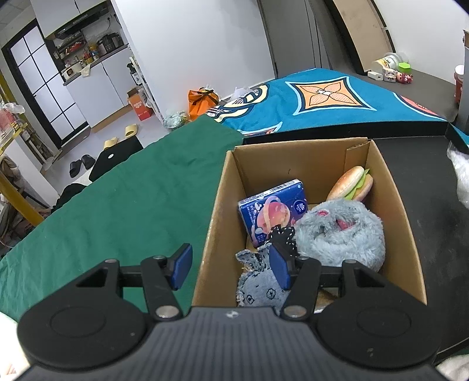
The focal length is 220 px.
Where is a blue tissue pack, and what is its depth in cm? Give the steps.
Location: (280, 205)
Edge pixels: (244, 225), (306, 201)
Size in the image = sqrt((306 - 244)^2 + (225 - 201)^2) = 66 px
Actual size ≈ 6.9 cm
Depth = focal length * actual size / size in the image = 220 * 6.9 / 66 = 23.0 cm
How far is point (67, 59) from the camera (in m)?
1.671
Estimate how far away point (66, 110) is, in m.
2.094
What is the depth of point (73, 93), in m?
1.720
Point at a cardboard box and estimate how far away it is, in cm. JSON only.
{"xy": [135, 98], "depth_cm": 167.6}
